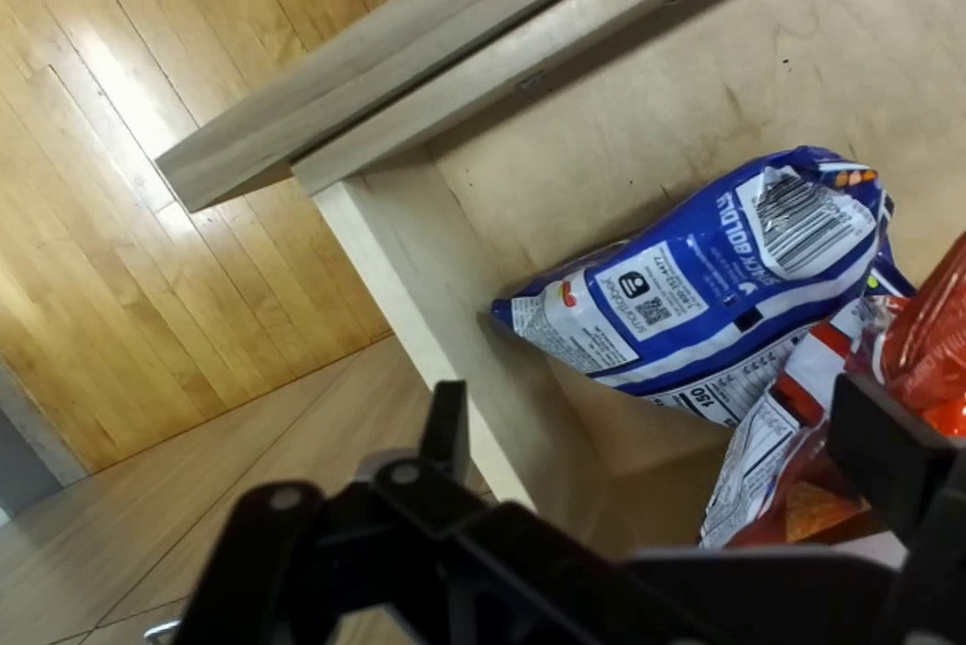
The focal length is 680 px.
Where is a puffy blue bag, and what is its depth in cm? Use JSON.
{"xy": [711, 278], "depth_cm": 23.2}
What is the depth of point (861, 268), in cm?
22.2
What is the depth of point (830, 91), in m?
0.265
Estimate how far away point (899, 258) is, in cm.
28.3
